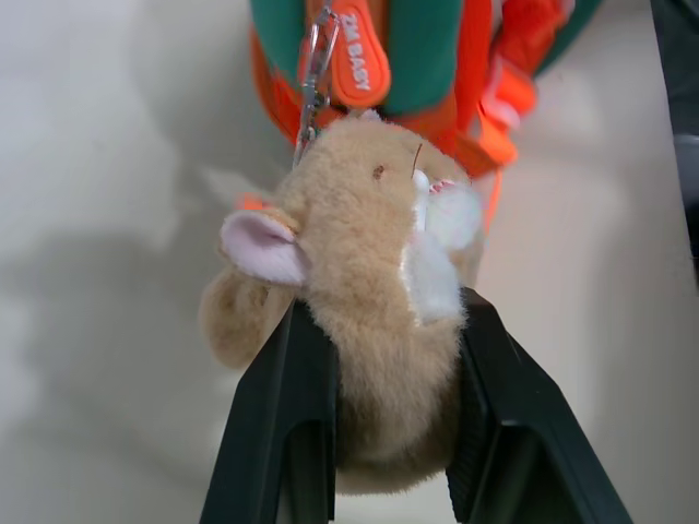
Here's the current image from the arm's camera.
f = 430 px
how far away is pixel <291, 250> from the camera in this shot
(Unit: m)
0.077
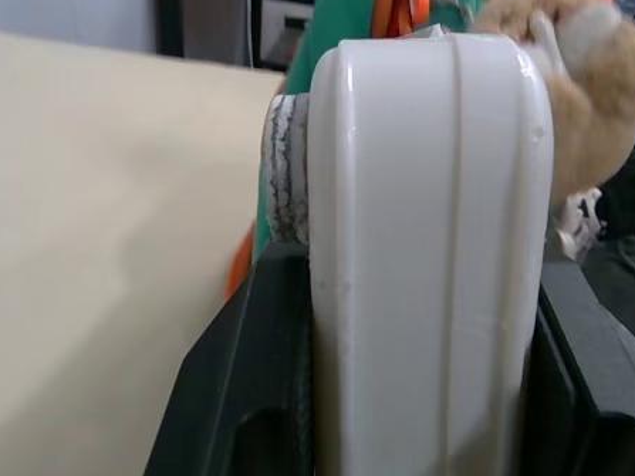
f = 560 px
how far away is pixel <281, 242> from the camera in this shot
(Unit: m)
0.080
